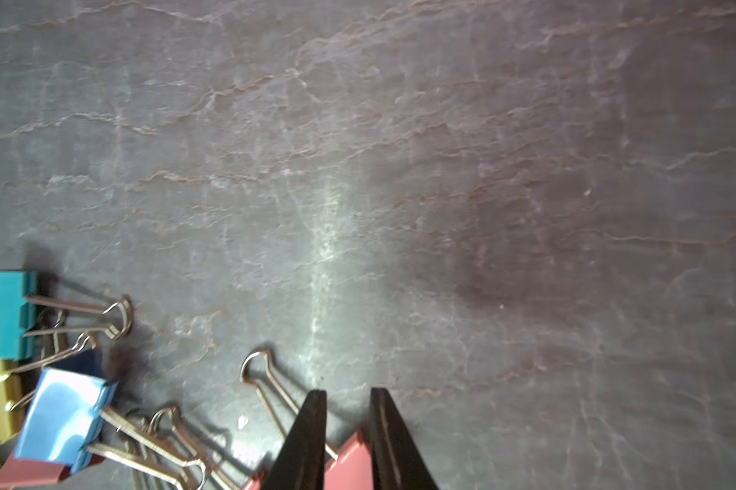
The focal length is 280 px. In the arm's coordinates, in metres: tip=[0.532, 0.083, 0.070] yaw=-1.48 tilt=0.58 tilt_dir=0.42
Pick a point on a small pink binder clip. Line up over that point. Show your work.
Small pink binder clip: at (349, 470)
Going straight down, the gripper lands at: (366, 360)
Error right in the picture ≈ -0.006 m
Error up in the picture ≈ -0.046 m
Picture right, in the arm's axes = (cos(yaw), sin(yaw)) = (cos(-1.48), sin(-1.48)) = (0.091, -0.996)
Picture up, in the arm's axes = (-sin(yaw), cos(yaw)) = (0.996, 0.091)
Move = error right × picture right + error up × picture up = -0.006 × (0.091, -0.996) + (-0.046) × (0.996, 0.091) = (-0.046, 0.002) m
New position = tip + move = (0.532, 0.083) + (-0.046, 0.002) = (0.486, 0.085) m
Distance to move = √((-0.046)² + 0.002²) = 0.046 m
Lined up before moving (within 0.02 m)? 0.046 ≥ 0.02, so no
